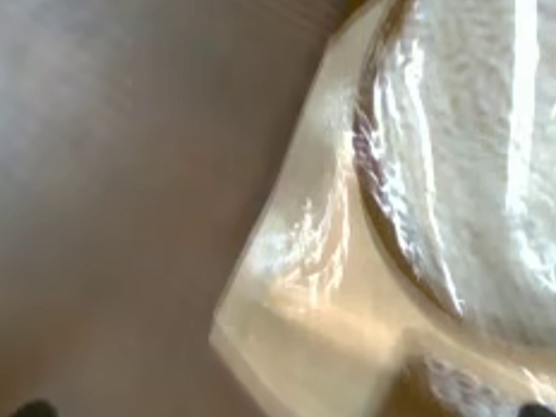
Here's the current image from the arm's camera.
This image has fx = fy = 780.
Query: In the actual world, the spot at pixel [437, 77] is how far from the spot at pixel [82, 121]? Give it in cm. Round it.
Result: 10 cm.
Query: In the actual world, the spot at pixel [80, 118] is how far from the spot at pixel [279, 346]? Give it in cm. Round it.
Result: 8 cm.
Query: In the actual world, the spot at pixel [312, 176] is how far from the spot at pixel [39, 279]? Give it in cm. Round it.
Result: 11 cm.
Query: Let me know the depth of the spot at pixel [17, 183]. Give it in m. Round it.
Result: 0.23 m.
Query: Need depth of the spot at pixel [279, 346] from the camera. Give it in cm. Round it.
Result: 21 cm.
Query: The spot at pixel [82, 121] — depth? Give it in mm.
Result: 207 mm.
